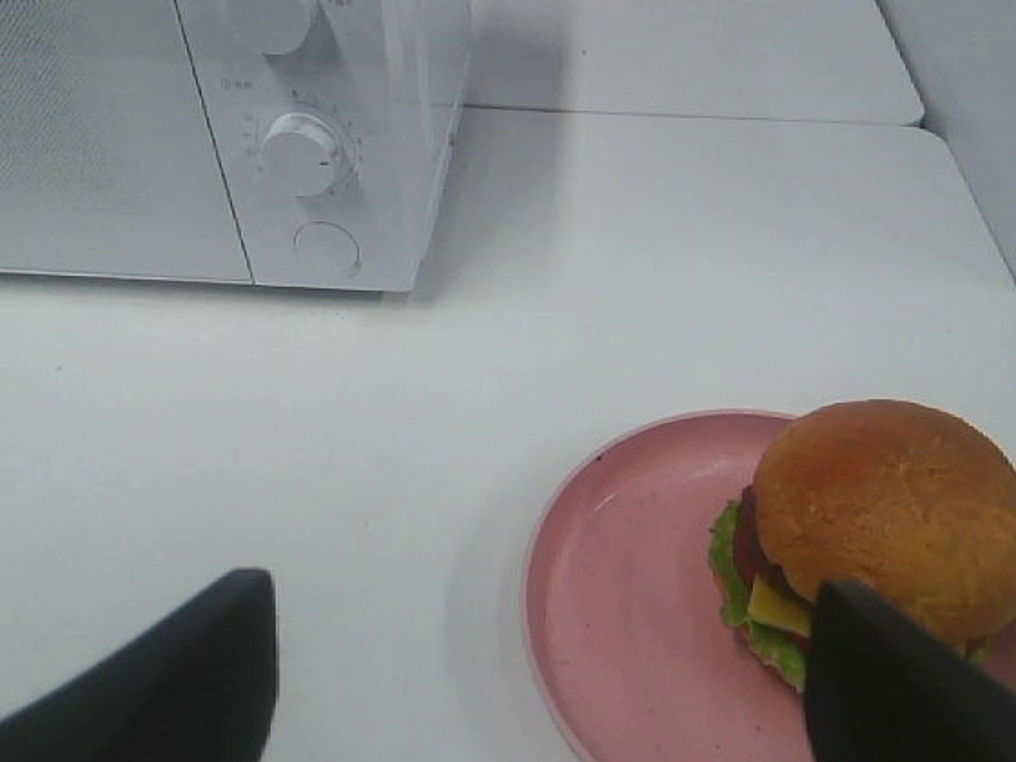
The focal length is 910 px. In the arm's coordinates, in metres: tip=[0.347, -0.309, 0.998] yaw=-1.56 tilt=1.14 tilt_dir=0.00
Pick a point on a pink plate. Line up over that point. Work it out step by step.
Pink plate: at (643, 615)
Spot straight below the gripper: below the picture
Gap right in the picture: about 0.051 m
Gap up in the picture: about 0.140 m
Picture right, in the arm's axes = (cos(yaw), sin(yaw)) = (cos(-1.56), sin(-1.56)) = (0.011, -1.000)
Picture up, in the arm's axes = (-sin(yaw), cos(yaw)) = (1.000, 0.011)
Move = gap right * picture right + gap up * picture up = 0.051 * (0.011, -1.000) + 0.140 * (1.000, 0.011) = (0.141, -0.049) m
Goal = tip + move = (0.347, -0.309) + (0.141, -0.049) = (0.488, -0.358) m
Length of the move = sqrt(0.141^2 + (-0.049)^2) = 0.149 m
Lined up before moving (within 0.02 m)? 0.149 >= 0.02, so no
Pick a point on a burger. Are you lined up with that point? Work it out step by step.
Burger: at (898, 516)
Spot straight below the gripper: below the picture
Gap right in the picture: about 0.125 m
Gap up in the picture: about 0.125 m
Picture right, in the arm's axes = (cos(yaw), sin(yaw)) = (cos(-1.56), sin(-1.56)) = (0.011, -1.000)
Picture up, in the arm's axes = (-sin(yaw), cos(yaw)) = (1.000, 0.011)
Move = gap right * picture right + gap up * picture up = 0.125 * (0.011, -1.000) + 0.125 * (1.000, 0.011) = (0.126, -0.124) m
Goal = tip + move = (0.347, -0.309) + (0.126, -0.124) = (0.473, -0.433) m
Length of the move = sqrt(0.126^2 + (-0.124)^2) = 0.177 m
Lined up (within 0.02 m)? 0.177 >= 0.02, so no
